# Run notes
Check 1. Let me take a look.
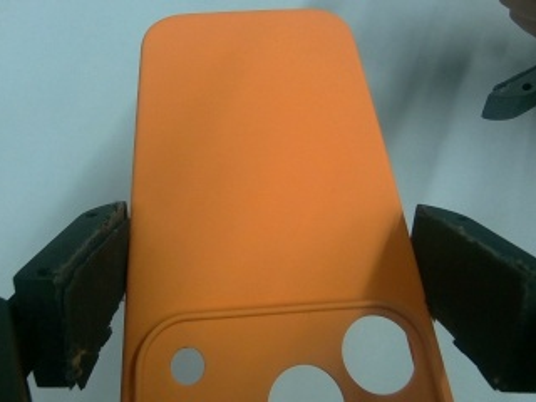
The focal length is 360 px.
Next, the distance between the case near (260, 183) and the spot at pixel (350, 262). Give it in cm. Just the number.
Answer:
2.9
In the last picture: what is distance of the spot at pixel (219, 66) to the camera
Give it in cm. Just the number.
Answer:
10.8
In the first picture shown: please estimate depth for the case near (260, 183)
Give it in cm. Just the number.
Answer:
9.2
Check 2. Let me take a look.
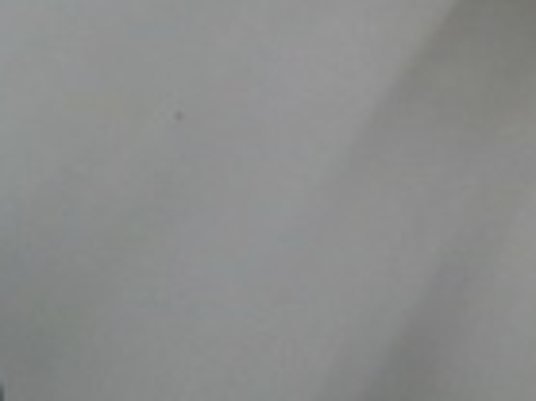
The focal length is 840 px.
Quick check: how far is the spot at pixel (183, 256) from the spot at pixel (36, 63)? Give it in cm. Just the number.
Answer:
6.4
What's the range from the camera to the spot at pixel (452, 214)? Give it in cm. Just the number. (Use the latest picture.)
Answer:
19.2
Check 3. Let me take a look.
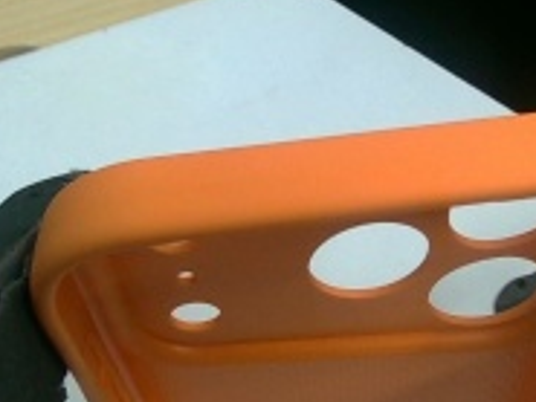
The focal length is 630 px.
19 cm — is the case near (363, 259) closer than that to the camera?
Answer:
nope
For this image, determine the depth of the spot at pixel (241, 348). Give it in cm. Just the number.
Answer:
9.0
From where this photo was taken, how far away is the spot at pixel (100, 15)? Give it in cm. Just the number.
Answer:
45.5
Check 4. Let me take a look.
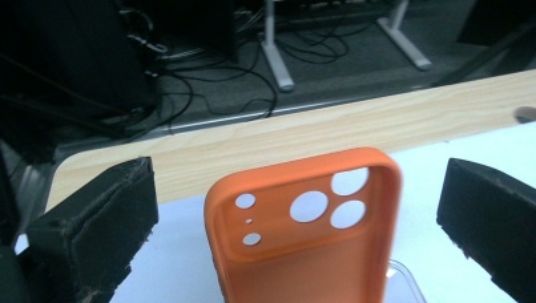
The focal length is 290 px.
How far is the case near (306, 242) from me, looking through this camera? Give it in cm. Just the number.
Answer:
12.9
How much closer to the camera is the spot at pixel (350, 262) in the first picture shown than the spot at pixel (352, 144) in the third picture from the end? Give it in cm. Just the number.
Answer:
11.5
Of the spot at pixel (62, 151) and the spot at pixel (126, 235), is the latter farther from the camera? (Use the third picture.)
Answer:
nope
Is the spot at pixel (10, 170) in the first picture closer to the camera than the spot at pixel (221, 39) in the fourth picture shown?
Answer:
yep
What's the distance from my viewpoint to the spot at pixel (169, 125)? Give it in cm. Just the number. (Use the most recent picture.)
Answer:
125.8
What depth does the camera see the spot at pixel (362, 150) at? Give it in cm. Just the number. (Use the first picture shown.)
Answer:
9.9
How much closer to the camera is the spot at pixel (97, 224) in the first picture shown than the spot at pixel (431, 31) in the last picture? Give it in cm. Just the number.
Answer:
160.9
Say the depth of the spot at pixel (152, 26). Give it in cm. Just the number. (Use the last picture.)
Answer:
131.2
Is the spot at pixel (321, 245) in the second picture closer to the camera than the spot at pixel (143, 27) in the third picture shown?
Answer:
yep
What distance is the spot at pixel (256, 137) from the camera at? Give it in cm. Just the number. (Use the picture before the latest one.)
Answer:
36.8
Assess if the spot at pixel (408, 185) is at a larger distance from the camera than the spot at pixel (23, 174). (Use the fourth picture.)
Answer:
nope
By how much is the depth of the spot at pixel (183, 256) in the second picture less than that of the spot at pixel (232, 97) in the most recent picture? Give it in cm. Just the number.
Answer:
117.4
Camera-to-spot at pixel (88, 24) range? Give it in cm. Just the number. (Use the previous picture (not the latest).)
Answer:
44.4
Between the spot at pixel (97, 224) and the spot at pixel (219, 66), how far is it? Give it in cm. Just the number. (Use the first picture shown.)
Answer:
6.1
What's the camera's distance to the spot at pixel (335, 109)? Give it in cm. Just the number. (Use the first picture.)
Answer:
10.4
